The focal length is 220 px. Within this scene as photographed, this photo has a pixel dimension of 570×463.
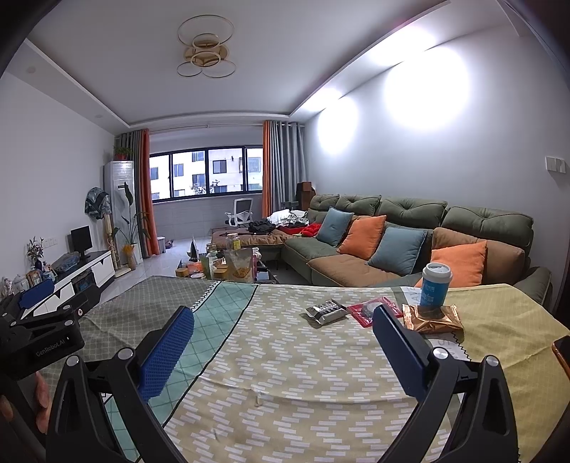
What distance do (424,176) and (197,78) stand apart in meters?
2.50

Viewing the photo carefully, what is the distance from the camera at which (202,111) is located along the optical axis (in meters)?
2.70

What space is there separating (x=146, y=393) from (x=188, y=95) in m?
3.09

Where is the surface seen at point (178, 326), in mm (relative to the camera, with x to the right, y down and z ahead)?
(-48, 37, 89)

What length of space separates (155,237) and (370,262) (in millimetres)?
3224

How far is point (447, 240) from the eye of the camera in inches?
41.23

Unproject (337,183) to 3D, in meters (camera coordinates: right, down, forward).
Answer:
(0.763, -0.834, 2.822)

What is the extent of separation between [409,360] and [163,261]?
134.11 inches

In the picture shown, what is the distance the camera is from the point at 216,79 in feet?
6.18

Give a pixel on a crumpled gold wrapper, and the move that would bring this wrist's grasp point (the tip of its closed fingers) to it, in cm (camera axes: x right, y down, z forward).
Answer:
(433,319), offset (21.8, 7.0, 11.7)

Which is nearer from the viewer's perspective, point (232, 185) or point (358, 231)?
point (358, 231)

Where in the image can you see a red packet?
[369,311]

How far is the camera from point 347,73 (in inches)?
70.24

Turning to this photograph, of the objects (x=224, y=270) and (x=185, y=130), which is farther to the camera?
(x=185, y=130)

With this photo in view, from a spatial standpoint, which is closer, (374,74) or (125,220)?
(374,74)

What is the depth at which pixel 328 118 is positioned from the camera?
2.82 m

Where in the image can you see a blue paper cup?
(434,285)

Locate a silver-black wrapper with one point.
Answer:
(327,311)

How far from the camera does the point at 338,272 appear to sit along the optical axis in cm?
139.2

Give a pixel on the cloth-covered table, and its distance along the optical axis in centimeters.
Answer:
[285,356], 23.2 centimeters

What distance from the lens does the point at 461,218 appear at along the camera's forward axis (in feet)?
3.32

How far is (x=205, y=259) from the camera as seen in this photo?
3.998 ft
